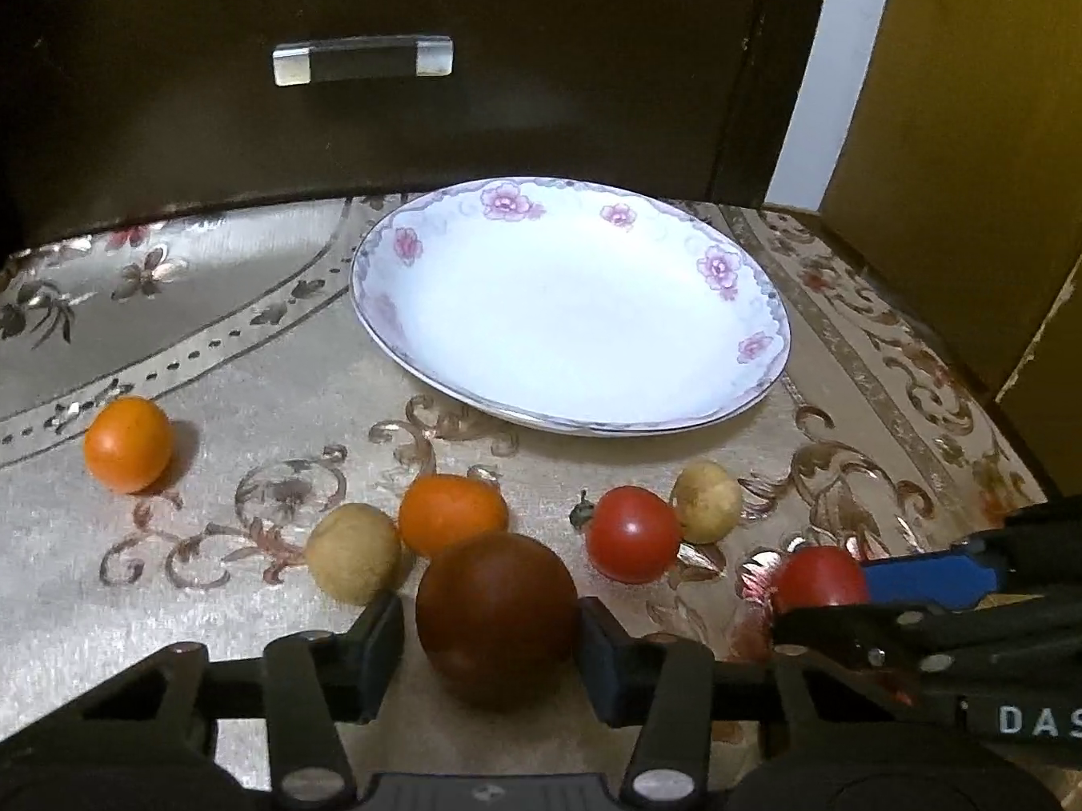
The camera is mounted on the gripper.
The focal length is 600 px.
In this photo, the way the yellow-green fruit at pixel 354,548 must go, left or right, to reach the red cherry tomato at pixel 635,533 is right.
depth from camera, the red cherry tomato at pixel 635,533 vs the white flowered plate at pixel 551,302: closer
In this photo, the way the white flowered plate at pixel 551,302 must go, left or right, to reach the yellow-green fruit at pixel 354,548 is left.
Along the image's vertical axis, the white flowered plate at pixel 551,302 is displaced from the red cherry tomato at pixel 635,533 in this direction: up.
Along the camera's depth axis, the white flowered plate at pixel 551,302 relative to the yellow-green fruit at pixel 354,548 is farther.
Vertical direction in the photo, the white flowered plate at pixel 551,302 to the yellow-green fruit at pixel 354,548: down.
